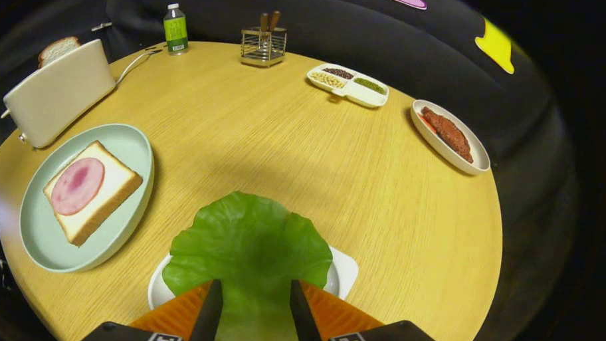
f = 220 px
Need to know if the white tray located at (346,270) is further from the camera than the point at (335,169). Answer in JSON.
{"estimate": false}
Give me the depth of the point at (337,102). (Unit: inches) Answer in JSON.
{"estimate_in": 13.8}
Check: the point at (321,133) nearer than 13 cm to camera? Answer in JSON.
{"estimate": false}
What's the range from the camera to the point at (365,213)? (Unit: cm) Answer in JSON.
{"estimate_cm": 21.0}
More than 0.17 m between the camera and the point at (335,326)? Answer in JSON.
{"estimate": false}
